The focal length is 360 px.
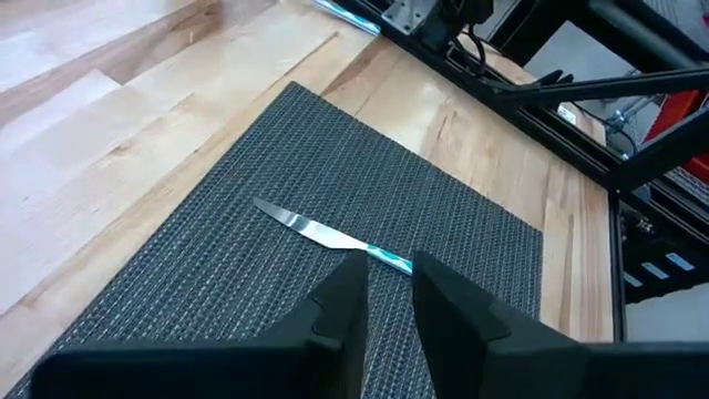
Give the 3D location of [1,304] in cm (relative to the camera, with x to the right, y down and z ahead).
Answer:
(-22.5, 6.4, 22.5)

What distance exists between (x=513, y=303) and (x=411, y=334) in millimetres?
133

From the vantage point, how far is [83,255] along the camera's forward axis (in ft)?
0.835

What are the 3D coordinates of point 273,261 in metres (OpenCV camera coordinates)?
(-0.072, 0.049, 0.306)

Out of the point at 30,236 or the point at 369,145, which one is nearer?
the point at 30,236

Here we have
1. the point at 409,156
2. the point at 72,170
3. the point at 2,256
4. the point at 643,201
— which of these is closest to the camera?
the point at 2,256

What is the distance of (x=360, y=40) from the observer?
52.2 centimetres

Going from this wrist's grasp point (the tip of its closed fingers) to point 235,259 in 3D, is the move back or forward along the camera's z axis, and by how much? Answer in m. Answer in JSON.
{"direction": "forward", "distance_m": 0.184}

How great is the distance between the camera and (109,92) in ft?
1.067

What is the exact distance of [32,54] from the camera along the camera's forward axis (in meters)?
0.315

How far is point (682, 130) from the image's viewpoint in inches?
18.96

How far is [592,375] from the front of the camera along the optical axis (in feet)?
0.116

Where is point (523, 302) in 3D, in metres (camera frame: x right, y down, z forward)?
(0.179, 0.107, 0.385)

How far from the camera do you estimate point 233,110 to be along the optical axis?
0.369 m

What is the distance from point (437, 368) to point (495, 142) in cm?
49.4

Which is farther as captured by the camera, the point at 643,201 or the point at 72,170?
the point at 643,201

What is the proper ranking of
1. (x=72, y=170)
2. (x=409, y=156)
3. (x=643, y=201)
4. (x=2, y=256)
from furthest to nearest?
(x=643, y=201)
(x=409, y=156)
(x=72, y=170)
(x=2, y=256)

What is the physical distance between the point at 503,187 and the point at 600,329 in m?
0.199

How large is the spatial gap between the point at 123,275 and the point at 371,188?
236 mm

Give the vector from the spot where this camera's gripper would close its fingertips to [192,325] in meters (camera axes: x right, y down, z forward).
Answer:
(-0.130, 0.069, 0.149)

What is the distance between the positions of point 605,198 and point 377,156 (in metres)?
0.398

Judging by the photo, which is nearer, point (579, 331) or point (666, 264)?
point (579, 331)

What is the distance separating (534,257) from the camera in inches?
16.87

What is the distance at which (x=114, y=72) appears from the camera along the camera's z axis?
13.29 inches

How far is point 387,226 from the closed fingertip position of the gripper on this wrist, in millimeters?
260

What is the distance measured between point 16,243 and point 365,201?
277 millimetres

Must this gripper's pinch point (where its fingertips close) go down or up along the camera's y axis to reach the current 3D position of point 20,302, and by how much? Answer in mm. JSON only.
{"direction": "down", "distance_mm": 45}
